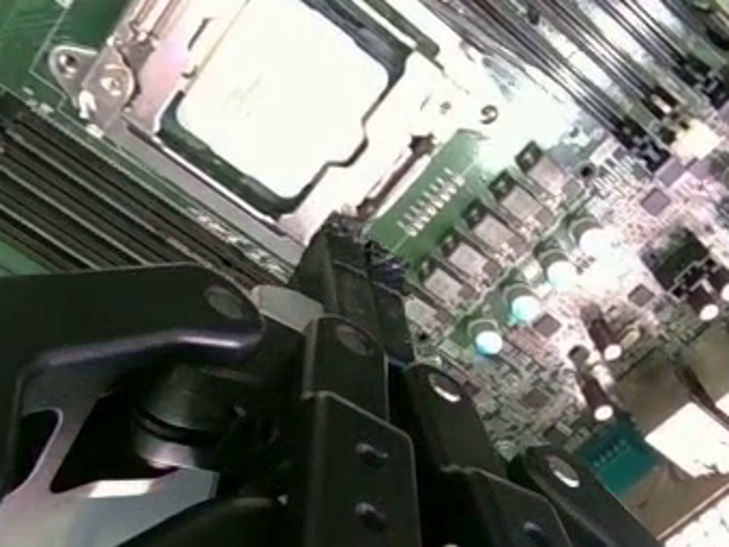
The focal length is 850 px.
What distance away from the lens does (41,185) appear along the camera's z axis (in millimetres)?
226

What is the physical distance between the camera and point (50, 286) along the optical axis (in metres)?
0.095

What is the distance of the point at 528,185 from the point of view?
0.237 m

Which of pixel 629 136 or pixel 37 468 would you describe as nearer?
pixel 37 468

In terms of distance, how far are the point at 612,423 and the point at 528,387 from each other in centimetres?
3.1

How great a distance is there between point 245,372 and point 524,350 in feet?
0.546

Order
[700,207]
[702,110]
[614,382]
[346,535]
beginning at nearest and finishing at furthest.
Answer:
[346,535] → [702,110] → [700,207] → [614,382]

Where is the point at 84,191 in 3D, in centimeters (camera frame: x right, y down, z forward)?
(-7.6, -2.2, 22.9)

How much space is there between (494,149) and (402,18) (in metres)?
0.043

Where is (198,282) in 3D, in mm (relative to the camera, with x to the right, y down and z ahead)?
(-22, 1, 112)

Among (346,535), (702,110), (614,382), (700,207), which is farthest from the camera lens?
(614,382)

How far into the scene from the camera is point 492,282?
9.88 inches

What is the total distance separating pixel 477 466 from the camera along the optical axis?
0.108m

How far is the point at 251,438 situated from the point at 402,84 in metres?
0.129

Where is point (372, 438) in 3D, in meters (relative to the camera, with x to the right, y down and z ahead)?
(0.001, 0.019, 0.095)

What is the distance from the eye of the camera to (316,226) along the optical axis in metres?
0.231

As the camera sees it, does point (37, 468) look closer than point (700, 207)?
Yes

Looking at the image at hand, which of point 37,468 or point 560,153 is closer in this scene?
point 37,468

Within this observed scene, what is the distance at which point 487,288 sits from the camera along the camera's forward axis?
0.826 ft

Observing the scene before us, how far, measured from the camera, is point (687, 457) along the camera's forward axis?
0.813 ft

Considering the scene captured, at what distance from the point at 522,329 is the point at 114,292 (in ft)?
0.581

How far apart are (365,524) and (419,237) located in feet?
0.544

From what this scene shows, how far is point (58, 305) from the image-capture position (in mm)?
93
